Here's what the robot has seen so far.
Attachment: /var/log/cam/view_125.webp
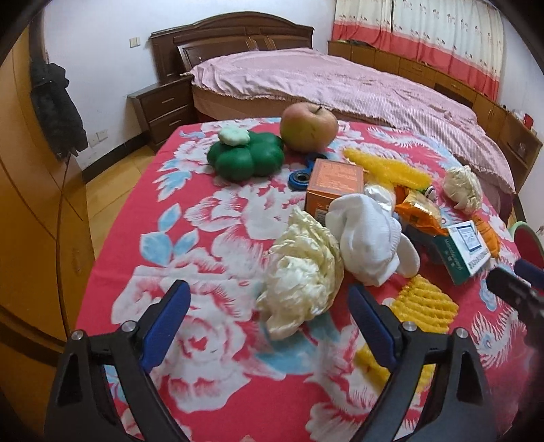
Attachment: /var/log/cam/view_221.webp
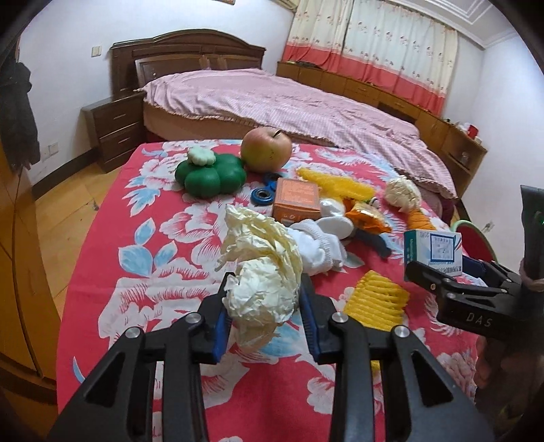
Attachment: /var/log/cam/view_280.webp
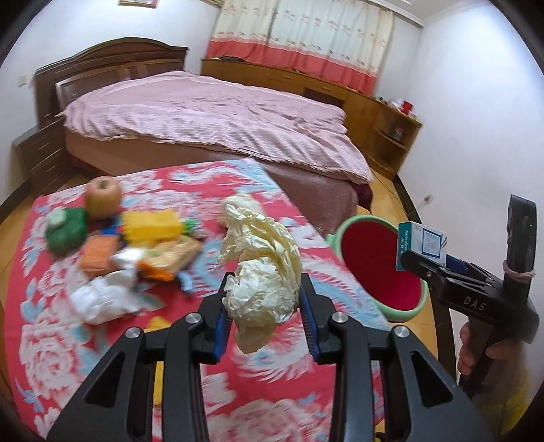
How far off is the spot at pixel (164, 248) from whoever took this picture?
223 millimeters.
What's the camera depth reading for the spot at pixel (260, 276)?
100 millimeters.
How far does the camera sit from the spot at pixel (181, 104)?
1063 millimeters.
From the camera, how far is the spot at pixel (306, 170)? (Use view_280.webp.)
733 millimeters.
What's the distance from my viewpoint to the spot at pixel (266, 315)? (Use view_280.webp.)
90 millimeters.
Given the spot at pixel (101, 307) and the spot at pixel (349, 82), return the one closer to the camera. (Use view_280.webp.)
The spot at pixel (101, 307).
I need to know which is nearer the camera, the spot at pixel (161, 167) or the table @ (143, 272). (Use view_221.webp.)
The table @ (143, 272).
